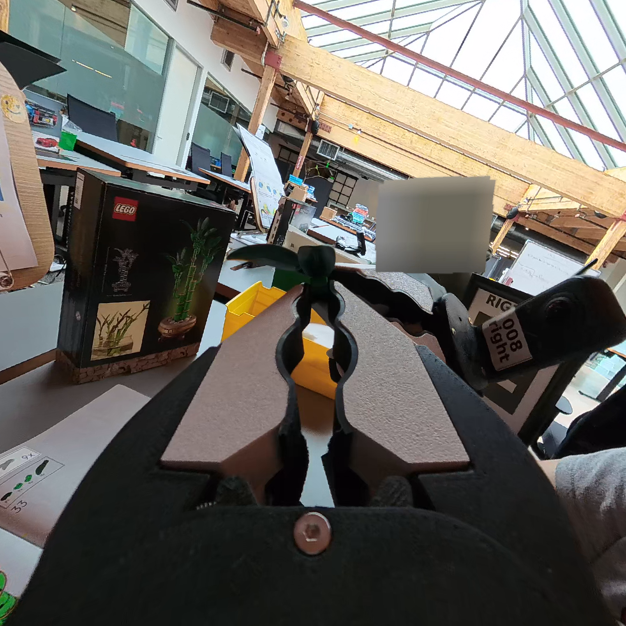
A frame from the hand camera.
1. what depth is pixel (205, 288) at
518 mm
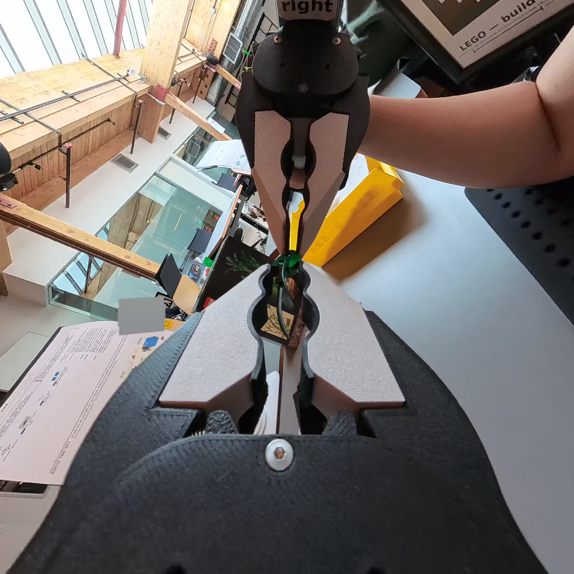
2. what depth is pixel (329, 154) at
159 mm
